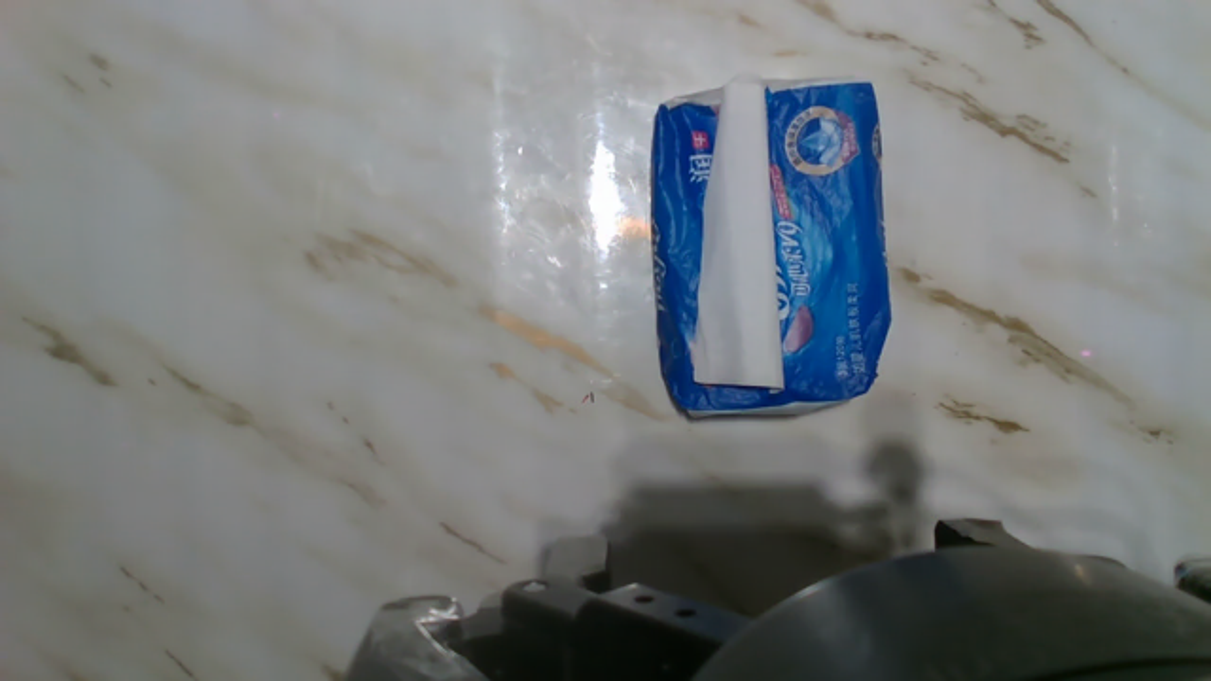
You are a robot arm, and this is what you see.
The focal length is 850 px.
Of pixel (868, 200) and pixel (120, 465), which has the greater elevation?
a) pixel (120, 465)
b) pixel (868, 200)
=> b) pixel (868, 200)
